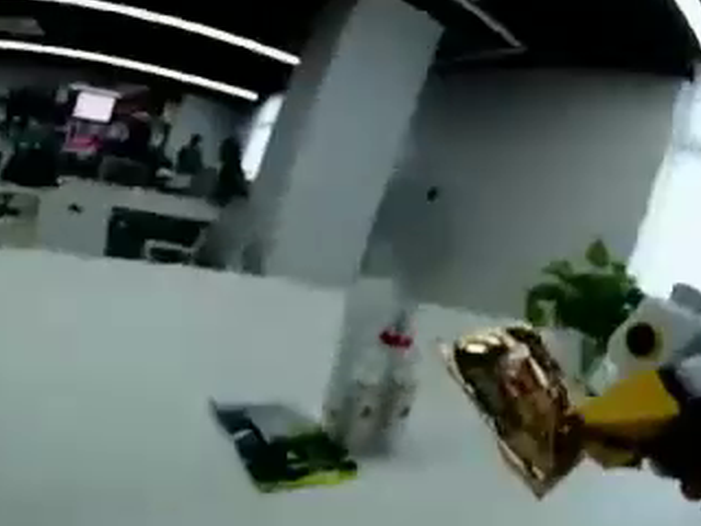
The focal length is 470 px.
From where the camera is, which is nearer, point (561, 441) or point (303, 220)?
point (561, 441)

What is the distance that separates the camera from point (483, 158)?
10.922 feet

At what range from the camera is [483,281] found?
10.068ft

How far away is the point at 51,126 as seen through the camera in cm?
421.0

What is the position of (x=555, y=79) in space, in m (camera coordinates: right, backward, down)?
(1.418, -2.985, -1.405)

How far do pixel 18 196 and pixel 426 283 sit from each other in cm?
280.9

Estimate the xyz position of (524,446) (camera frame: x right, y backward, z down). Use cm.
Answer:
(5.7, -13.6, 5.9)

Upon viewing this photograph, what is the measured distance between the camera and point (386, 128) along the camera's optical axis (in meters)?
3.151

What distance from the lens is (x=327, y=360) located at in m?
0.740

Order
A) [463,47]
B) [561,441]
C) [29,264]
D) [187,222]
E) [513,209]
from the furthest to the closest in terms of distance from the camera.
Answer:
[463,47] > [513,209] > [187,222] > [29,264] > [561,441]

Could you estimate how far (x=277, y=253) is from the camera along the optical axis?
118.16 inches

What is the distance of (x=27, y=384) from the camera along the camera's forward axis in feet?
1.348

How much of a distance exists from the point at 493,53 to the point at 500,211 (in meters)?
1.425

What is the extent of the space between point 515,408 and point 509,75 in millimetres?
3744

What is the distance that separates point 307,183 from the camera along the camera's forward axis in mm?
2988

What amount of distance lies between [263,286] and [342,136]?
2072mm

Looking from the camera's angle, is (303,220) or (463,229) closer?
(303,220)

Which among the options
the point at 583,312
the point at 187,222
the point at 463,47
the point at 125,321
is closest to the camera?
the point at 125,321

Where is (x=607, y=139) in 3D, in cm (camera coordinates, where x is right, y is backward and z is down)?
(157.8, -256.6, -86.4)

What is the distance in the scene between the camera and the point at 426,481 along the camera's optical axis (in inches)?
17.49

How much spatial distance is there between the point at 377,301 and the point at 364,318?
2.3 centimetres

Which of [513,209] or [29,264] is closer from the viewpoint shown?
[29,264]

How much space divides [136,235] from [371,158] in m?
1.602
